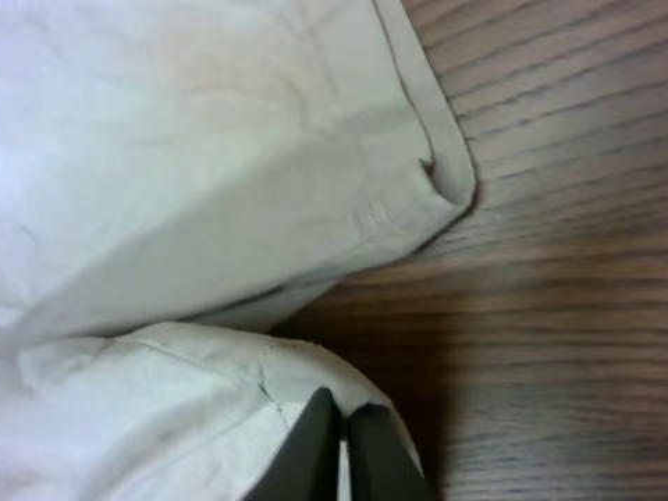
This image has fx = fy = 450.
Q1. Of the spot at (x=658, y=59) and the spot at (x=99, y=22), which one is farther from the camera?
A1. The spot at (x=99, y=22).

Q2. The spot at (x=508, y=366) closer than the spot at (x=61, y=77)?
A2. Yes.

Q3. Find the depth of the spot at (x=439, y=31). (in cm) Say it as you would aloud.
A3. Seventeen centimetres.

Q4. I'd like the distance from the camera to the spot at (x=651, y=465). (in cm) Say it as you would aloud.
A4. Sixteen centimetres.

